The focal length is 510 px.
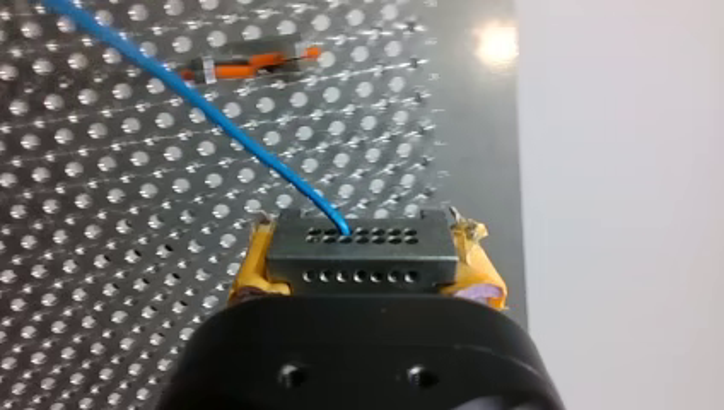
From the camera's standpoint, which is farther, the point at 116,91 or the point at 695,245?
the point at 695,245

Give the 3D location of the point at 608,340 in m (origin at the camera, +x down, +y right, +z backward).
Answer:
(0.104, 0.210, -0.444)

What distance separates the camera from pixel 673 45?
0.37 metres

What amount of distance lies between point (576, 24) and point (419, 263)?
1.038 feet

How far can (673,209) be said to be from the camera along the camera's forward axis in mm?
414

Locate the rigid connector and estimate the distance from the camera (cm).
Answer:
[359,251], 11.6 cm

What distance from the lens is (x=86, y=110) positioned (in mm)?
306

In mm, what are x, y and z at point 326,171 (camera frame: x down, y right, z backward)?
(-33, -26, -353)

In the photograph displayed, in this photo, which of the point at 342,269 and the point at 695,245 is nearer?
the point at 342,269

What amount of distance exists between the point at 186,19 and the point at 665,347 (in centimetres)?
46.2

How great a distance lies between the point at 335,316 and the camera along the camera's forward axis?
84mm

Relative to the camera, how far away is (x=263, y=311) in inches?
3.33

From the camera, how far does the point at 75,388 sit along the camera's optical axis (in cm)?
35.8

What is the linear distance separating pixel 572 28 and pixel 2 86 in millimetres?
365

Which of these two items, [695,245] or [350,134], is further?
[695,245]

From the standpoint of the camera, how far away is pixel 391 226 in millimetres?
124

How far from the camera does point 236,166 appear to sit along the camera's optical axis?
33.5cm

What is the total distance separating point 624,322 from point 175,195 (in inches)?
14.74
